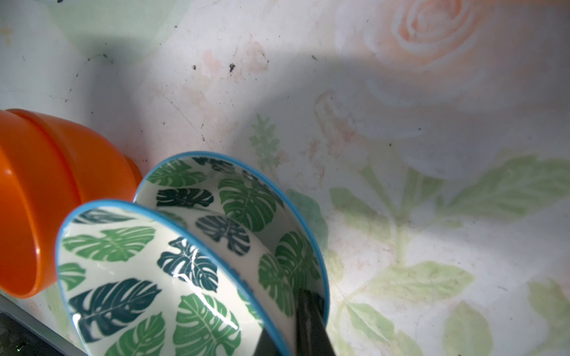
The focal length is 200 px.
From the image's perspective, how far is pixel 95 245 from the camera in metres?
0.096

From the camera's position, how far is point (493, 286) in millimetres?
116

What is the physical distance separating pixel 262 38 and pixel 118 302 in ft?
0.549

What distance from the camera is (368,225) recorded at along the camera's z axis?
5.15 inches

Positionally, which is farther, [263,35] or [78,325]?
[263,35]

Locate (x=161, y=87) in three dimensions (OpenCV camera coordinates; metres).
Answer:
(-0.101, -0.072, 0.160)

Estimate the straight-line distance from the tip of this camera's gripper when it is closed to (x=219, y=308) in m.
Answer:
0.064

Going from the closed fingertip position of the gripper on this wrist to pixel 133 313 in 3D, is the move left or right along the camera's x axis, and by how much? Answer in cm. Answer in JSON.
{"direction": "left", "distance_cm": 8.8}

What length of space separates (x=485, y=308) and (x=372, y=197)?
0.294 ft

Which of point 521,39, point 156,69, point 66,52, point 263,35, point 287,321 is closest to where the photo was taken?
point 287,321

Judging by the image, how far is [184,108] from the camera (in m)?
0.157

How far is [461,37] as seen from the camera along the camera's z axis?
100mm

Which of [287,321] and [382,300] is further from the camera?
[382,300]

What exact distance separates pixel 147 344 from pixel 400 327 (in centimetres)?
15.9

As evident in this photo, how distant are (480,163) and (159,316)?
20.2 cm

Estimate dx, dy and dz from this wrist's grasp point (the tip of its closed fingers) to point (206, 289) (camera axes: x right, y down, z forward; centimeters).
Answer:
(-5.5, 1.5, 3.8)

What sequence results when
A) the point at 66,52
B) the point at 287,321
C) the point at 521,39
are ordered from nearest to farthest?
the point at 287,321 < the point at 521,39 < the point at 66,52

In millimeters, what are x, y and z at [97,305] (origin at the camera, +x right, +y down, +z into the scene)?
(-98, 57, 102)

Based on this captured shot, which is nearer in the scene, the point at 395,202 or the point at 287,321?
the point at 287,321

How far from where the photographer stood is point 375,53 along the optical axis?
0.112 metres

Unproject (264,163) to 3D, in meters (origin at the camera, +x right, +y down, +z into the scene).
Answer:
(-0.017, -0.015, 0.145)

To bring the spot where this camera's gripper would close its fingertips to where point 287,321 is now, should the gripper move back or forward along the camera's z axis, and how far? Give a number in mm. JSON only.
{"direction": "back", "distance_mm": 30}

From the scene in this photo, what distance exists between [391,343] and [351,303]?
0.037m

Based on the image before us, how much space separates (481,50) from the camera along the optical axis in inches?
3.88

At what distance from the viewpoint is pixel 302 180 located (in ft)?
0.455

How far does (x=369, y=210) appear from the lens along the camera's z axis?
12.9 cm

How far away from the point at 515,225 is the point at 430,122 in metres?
0.068
